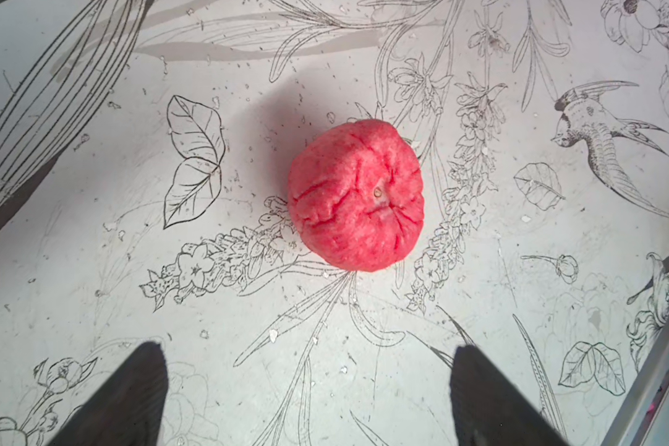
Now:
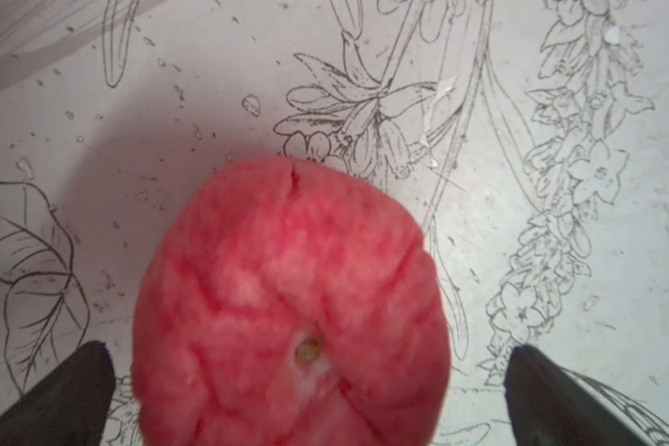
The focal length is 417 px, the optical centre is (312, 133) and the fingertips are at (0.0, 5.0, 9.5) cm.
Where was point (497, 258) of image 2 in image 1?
[423, 238]
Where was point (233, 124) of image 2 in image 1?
[320, 122]
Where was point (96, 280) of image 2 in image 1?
[230, 174]
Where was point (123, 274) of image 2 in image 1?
[245, 176]
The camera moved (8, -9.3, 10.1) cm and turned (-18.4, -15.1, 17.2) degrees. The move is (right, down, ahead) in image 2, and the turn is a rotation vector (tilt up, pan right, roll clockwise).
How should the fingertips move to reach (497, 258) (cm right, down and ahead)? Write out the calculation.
Match in image 1: (423, 238)
Lens distortion: small
Corrected for the turn = (423, 238) rotated by (18.4, 15.1, -17.2) degrees = (558, 48)
Parallax in y = 48 − 258 = -210 px
Pixels from centre = 48 − 133 = -85 px
Depth = (focal length × move down − pixels from centre × move ahead) / parallax = (417 × (-9.3) − (-85) × 10.1) / (-210) = (-3878.1 − (-858.5)) / (-210) = -3019.6 / (-210) = 14.4 cm
Right of the camera ≈ 6.4 cm
Down from the camera ≈ 4.1 cm
From the fingertips = (right, down, depth) − fingertips = (6.4, 4.1, 14.4) − (0.0, 5.0, 9.5) = (6.4, -0.9, 4.9) cm
Between the fingers? no
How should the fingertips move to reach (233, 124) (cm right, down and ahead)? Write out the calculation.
Match in image 1: (320, 122)
Lens distortion: small
Corrected for the turn = (320, 122) rotated by (18.4, 15.1, -17.2) degrees = (411, -40)
Parallax in x = 411 − 233 = 178 px
Pixels from centre = 411 − 312 = 99 px
Depth = (focal length × move right − pixels from centre × move ahead) / parallax = (417 × 8 − 99 × 10.1) / 178 = (3336 − 999.9) / 178 = 2336.1 / 178 = 13.1 cm
Right of the camera = (x − centre x) × depth / focal length = (233 − 312) × 13.1 / 417 = -2.5 cm
Down from the camera = (y − centre y) × depth / focal length = (124 − 133) × 13.1 / 417 = -0.3 cm
From the fingertips = (right, down, depth) − fingertips = (-2.5, -0.3, 13.1) − (0.0, 5.0, 9.5) = (-2.5, -5.3, 3.6) cm
Between the fingers? no
